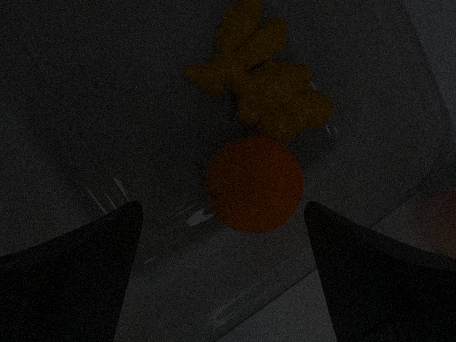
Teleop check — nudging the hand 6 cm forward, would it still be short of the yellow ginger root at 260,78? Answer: yes
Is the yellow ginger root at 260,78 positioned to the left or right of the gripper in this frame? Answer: right
